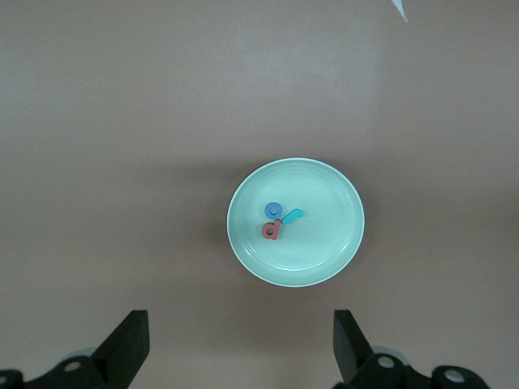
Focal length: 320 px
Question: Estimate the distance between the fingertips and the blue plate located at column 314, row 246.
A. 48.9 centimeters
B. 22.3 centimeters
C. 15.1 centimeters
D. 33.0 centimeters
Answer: D

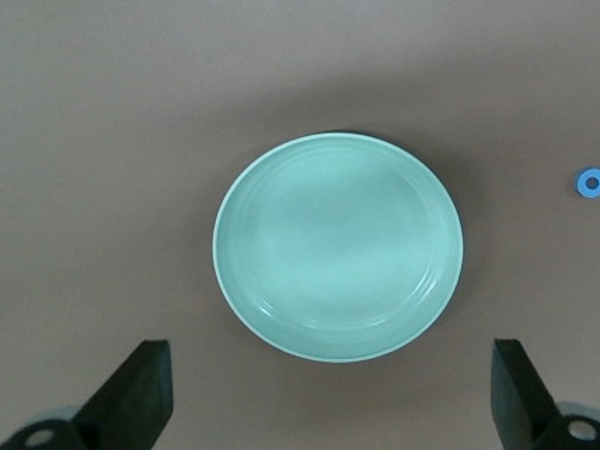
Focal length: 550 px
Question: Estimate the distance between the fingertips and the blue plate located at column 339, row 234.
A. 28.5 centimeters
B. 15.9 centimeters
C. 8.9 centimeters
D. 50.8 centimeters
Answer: A

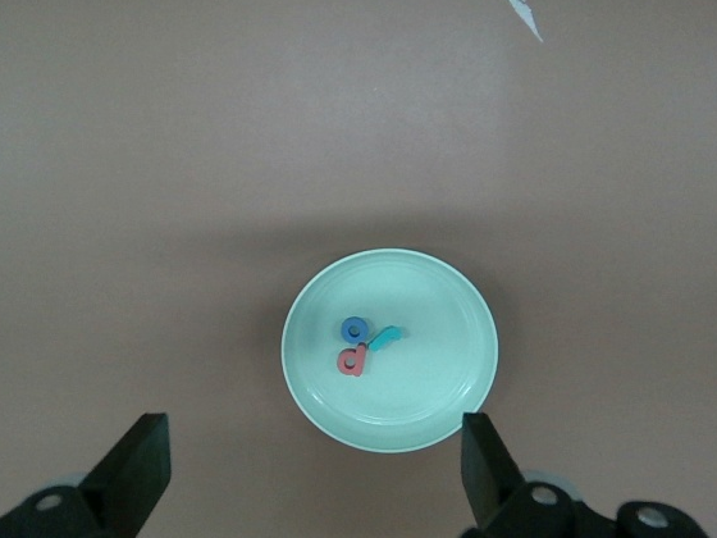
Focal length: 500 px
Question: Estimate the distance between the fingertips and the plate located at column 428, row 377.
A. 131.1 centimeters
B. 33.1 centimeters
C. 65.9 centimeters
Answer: B

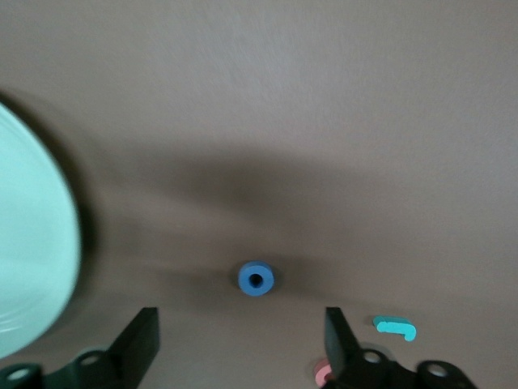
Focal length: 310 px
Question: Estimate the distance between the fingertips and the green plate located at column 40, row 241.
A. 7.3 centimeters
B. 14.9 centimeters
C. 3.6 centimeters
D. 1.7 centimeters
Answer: B

